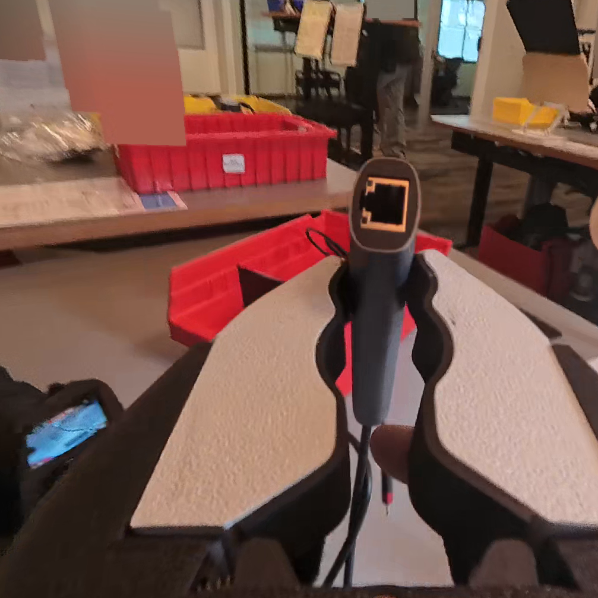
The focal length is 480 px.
farther target (the spot at (307, 158), the spot at (509, 534)): The spot at (307, 158).
the spot at (8, 277) depth from viewpoint: 77.1 centimeters.
farthest of the spot at (506, 380) and the spot at (10, 206): The spot at (10, 206).
the spot at (592, 438) camera depth: 6.8 centimeters.
